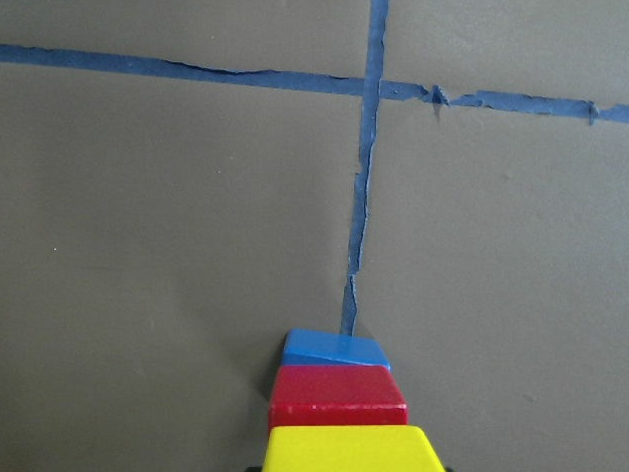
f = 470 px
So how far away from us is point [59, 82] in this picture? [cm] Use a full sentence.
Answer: The distance between the lens and point [59, 82] is 26.0cm.
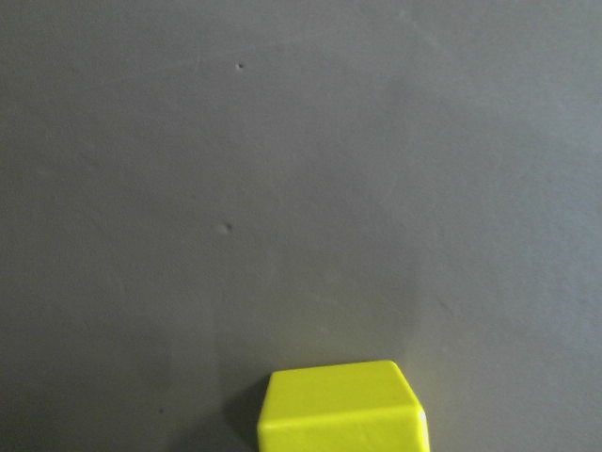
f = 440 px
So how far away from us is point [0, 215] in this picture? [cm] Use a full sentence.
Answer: The distance between the lens and point [0, 215] is 17.9cm.
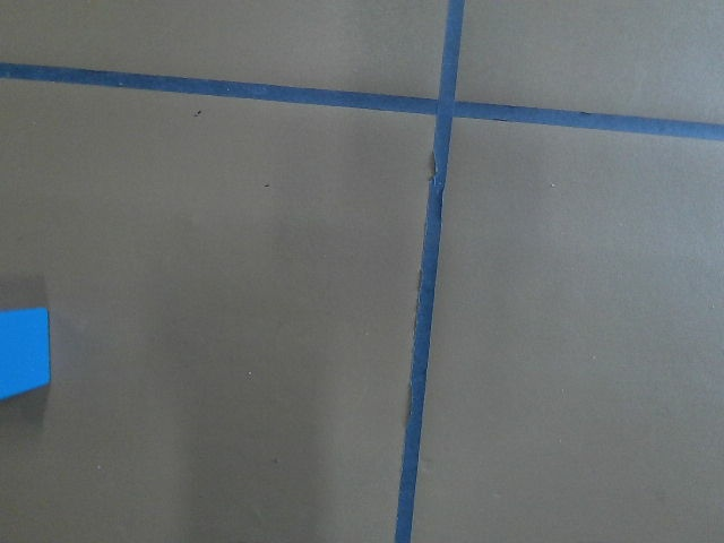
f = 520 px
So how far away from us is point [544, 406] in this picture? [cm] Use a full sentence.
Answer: The distance between the lens and point [544, 406] is 33.5cm.
